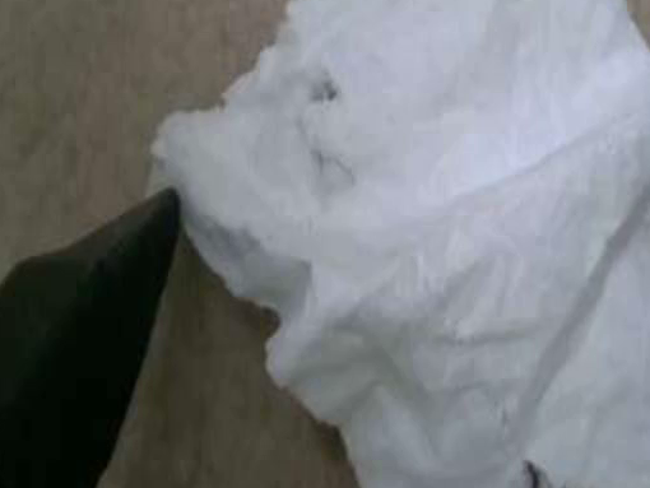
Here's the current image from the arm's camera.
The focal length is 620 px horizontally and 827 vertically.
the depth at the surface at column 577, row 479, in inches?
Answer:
3.8 inches
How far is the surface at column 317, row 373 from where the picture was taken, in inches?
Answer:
4.0 inches
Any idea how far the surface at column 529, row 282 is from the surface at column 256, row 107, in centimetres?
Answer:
5.4 centimetres
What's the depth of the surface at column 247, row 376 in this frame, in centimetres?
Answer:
11.7 centimetres
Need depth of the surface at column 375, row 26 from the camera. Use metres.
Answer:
0.114 metres
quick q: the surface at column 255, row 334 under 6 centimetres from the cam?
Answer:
no
